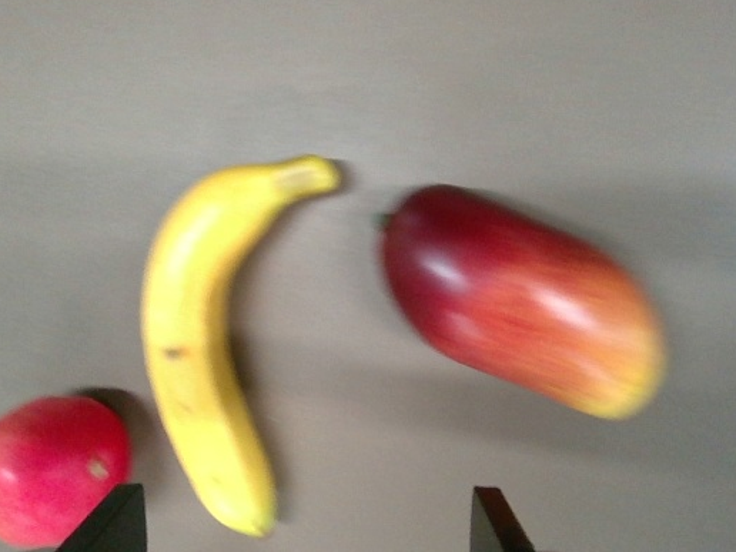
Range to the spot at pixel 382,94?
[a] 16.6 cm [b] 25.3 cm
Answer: [b] 25.3 cm
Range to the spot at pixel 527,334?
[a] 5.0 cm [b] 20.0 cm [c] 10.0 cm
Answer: [b] 20.0 cm
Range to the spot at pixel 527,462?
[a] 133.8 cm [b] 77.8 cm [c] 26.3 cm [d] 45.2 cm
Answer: [c] 26.3 cm
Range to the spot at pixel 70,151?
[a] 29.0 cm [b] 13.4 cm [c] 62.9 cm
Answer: [a] 29.0 cm
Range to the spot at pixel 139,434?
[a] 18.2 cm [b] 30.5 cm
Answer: [b] 30.5 cm
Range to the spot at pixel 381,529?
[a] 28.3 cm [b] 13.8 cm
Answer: [a] 28.3 cm
